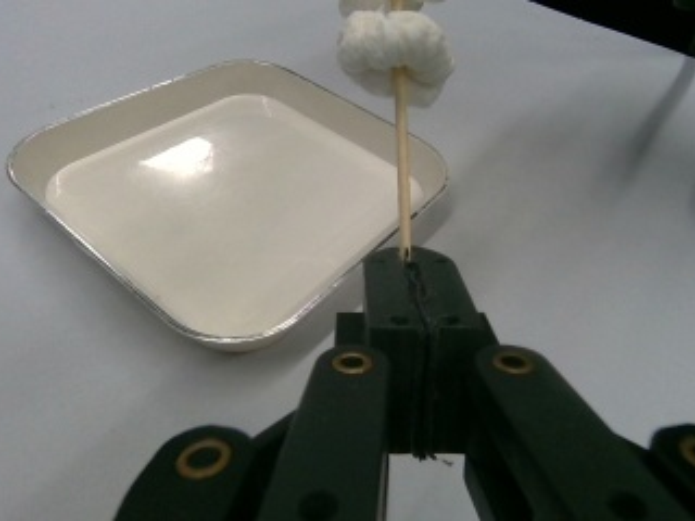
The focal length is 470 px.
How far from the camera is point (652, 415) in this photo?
167 millimetres

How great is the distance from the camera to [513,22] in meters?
0.425

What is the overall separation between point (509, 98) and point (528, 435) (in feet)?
1.010

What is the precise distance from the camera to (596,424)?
5.8 centimetres

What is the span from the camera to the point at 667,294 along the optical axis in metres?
0.210

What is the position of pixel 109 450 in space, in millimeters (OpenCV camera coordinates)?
(-70, 56, 138)

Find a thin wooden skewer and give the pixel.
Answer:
(402, 163)

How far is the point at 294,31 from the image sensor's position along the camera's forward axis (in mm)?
352

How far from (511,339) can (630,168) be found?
6.58 inches

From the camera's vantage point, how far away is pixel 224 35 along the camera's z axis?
0.331 metres

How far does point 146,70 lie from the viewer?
28.5cm

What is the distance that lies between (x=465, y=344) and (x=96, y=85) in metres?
0.273

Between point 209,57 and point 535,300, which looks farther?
point 209,57

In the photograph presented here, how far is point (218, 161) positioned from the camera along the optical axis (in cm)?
23.1

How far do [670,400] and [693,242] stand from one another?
107mm

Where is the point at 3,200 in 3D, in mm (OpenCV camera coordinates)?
(-146, -25, 200)

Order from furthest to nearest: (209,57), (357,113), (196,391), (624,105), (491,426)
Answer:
(624,105), (209,57), (357,113), (196,391), (491,426)
